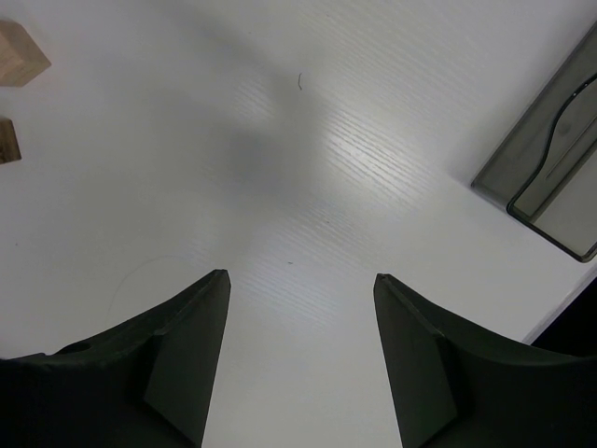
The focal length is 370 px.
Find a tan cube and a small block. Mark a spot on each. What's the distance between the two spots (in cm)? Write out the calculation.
Tan cube: pixel (23, 61), depth ≈ 23.4 cm
Small block: pixel (9, 145), depth ≈ 26.7 cm
Difference in the image plane ≈ 5.9 cm
Depth difference = 26.7 - 23.4 = 3.3 cm
Total distance = sqrt(difference in the image plane^2 + depth difference^2) = sqrt(5.9^2 + 3.3^2) = 6.8 cm
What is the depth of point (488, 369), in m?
0.06
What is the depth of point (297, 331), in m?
0.34
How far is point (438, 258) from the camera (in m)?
0.32
